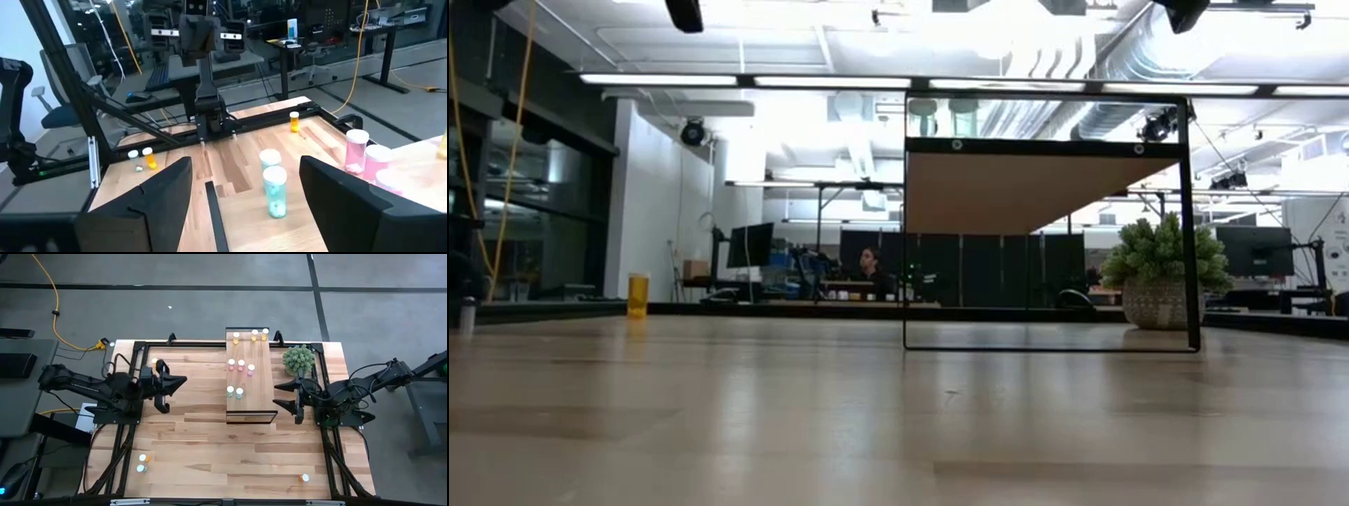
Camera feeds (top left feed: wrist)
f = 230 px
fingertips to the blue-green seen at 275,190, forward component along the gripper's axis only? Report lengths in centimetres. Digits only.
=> 11.7
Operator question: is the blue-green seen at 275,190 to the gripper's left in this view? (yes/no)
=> No
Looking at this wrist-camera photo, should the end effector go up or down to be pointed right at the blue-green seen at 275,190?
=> down
